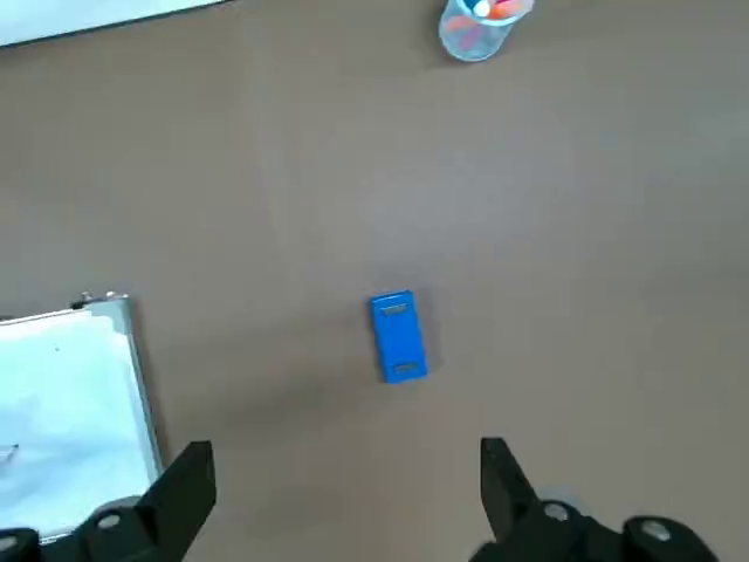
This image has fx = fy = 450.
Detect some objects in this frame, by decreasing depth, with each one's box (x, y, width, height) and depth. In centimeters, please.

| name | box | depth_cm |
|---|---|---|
| blue rectangular box | [370, 290, 58, 94] | 54.8 |
| clear plastic cup | [439, 0, 95, 62] | 51.3 |

